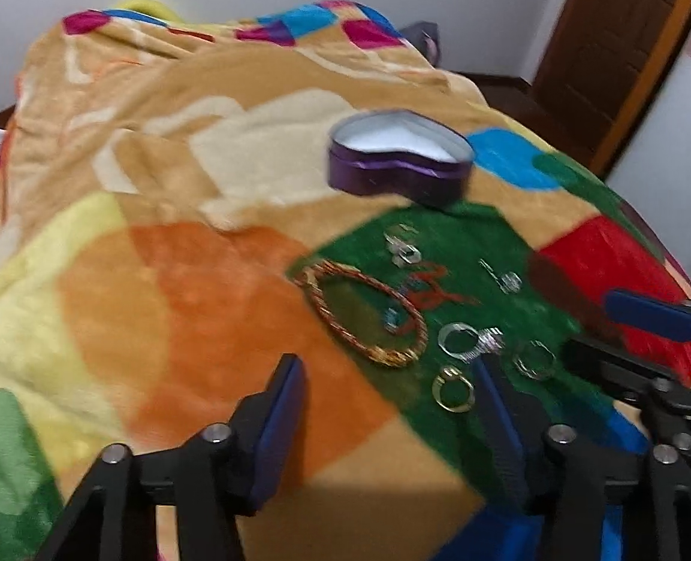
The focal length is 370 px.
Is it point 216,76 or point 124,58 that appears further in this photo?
point 124,58

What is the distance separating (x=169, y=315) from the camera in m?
0.133

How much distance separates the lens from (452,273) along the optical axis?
0.662ft

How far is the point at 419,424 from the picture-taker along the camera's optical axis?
0.139 m

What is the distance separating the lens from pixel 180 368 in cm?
12.2

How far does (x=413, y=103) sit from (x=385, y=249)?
0.218 m

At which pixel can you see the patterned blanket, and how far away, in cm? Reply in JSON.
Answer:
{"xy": [198, 303], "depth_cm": 14.0}

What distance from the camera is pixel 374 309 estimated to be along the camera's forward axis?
0.600 feet

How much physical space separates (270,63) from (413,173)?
22.0 cm

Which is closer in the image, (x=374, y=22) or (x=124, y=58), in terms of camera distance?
(x=124, y=58)

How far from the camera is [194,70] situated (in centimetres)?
30.4

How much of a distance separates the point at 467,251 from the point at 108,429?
208mm

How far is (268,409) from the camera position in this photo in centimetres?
9.3

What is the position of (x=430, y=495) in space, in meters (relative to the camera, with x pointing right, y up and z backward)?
(0.029, -0.079, -0.116)

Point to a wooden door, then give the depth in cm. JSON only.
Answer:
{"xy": [635, 3], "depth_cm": 93.9}

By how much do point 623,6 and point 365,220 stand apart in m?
1.991

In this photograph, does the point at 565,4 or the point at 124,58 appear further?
the point at 565,4

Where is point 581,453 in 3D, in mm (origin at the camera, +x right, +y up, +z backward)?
(51, -39, -63)

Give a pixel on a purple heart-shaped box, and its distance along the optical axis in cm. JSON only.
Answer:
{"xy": [400, 163], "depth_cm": 22.4}

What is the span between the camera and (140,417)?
0.367 ft
